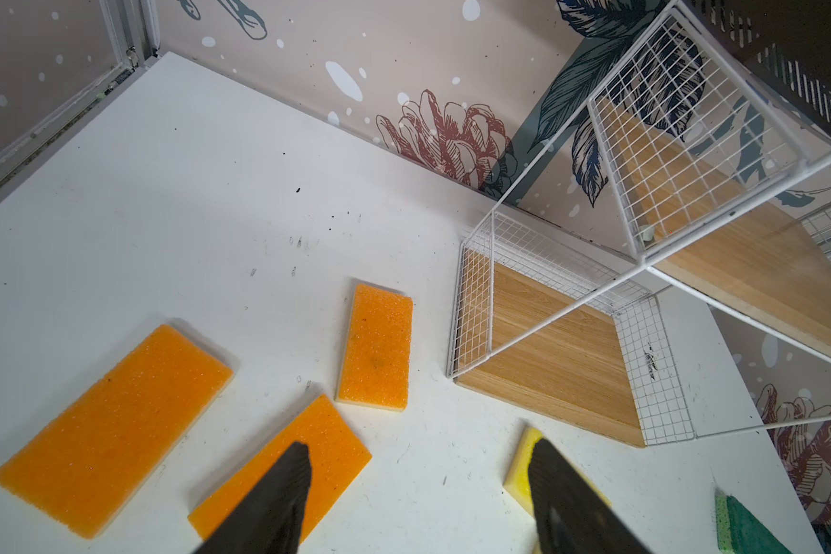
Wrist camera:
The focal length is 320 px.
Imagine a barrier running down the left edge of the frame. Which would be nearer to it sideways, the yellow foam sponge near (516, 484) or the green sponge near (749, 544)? the yellow foam sponge
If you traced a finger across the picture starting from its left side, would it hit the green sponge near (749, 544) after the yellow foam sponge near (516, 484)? yes
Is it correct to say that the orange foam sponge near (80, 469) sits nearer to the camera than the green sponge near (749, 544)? yes
